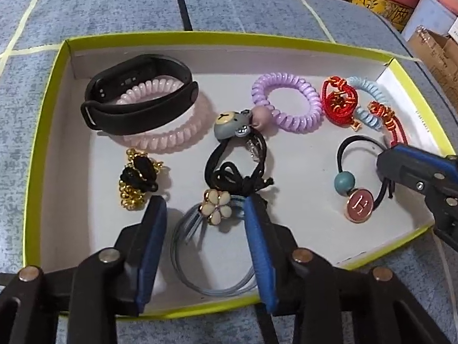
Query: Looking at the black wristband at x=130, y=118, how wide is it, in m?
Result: approximately 0.065 m
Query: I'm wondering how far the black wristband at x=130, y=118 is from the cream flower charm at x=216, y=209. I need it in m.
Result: approximately 0.060 m
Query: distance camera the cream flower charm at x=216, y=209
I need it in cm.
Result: approximately 12.1 cm
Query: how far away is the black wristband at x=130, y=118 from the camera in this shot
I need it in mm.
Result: approximately 132 mm
